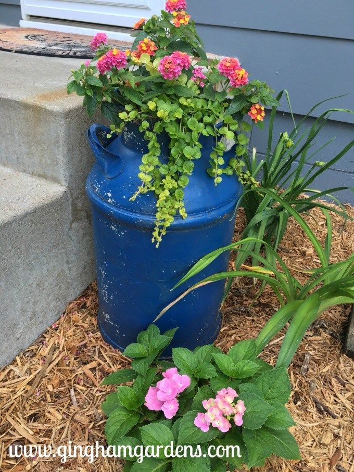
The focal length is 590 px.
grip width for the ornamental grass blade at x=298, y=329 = 4cm
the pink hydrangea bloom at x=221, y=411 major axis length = 10cm
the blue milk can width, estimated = 30cm
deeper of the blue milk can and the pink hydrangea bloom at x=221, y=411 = the blue milk can
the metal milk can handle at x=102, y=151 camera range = 127cm
